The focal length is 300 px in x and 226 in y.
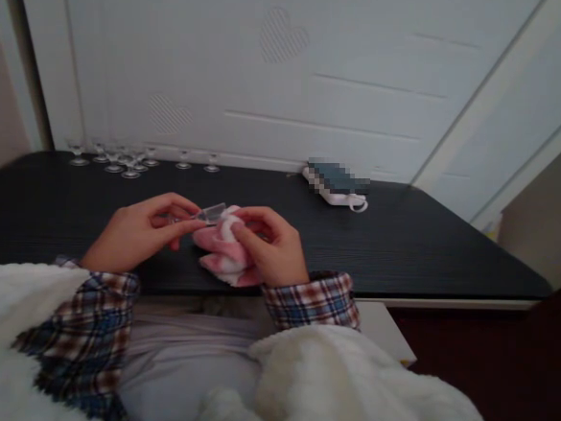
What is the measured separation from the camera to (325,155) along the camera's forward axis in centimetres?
63.7

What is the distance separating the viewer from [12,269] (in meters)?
0.17

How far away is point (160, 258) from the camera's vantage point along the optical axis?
0.36 meters

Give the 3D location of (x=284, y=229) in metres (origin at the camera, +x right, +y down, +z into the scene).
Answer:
(0.004, 0.025, 0.310)

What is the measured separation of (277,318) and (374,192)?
47.7cm

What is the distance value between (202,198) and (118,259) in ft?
1.13

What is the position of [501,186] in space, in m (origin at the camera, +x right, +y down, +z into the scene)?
(0.544, -0.081, 0.787)

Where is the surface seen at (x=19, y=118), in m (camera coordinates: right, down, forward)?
(-0.426, -0.200, 0.457)

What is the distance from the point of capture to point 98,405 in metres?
0.22

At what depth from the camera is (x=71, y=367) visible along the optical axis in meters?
0.21

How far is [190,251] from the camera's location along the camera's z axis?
1.197ft

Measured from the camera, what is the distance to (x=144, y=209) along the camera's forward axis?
0.928 feet

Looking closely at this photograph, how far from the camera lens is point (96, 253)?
0.25m

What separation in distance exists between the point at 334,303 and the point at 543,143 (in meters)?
0.76

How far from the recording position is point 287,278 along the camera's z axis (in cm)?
29.2

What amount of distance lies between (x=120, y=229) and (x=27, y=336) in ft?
0.39

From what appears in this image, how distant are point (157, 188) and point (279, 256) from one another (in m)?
0.41
